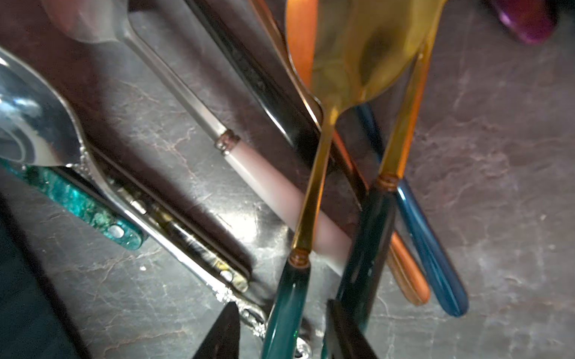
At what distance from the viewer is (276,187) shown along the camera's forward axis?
0.09 meters

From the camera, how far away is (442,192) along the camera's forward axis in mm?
102

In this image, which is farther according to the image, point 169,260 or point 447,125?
point 169,260

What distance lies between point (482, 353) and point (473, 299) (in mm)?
33

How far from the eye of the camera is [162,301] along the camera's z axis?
0.14 meters

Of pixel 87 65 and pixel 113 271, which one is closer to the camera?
pixel 87 65

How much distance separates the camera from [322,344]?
13.6cm

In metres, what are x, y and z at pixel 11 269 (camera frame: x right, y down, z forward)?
(-0.133, 0.040, 0.118)

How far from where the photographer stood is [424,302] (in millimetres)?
116

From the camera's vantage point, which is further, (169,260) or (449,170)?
(169,260)

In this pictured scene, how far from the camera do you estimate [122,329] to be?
0.475 feet

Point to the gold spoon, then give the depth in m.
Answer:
(312, 194), 0.091 m

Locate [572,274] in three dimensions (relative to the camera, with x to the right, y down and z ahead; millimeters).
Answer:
(120, 37, 110)

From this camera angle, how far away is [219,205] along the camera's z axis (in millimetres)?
112

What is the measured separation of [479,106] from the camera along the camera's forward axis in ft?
0.29

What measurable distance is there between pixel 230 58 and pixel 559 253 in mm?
149

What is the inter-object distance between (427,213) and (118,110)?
0.434 feet

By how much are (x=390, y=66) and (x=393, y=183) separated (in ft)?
0.11
